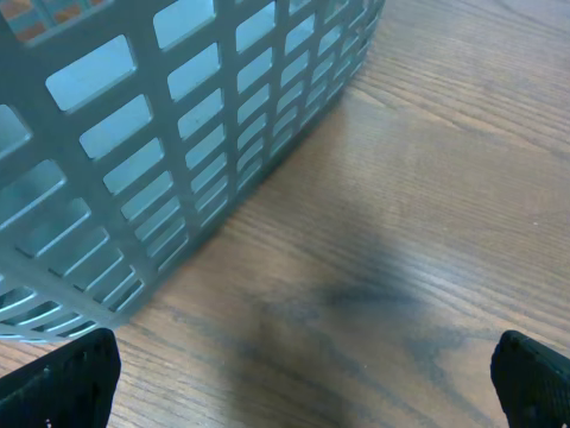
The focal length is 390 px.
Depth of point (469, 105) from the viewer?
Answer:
36.5 cm
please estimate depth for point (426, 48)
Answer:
40.7 cm
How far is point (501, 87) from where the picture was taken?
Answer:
38.1 cm
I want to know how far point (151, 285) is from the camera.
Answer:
23.9 cm
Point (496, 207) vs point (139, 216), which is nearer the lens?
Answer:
point (139, 216)
